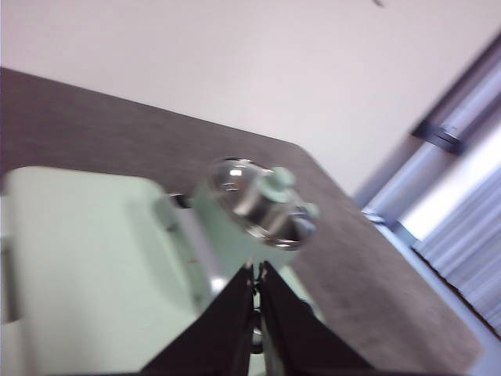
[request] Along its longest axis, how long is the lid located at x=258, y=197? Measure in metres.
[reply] approx. 0.150 m
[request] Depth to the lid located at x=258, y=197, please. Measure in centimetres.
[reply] approx. 43.2 cm
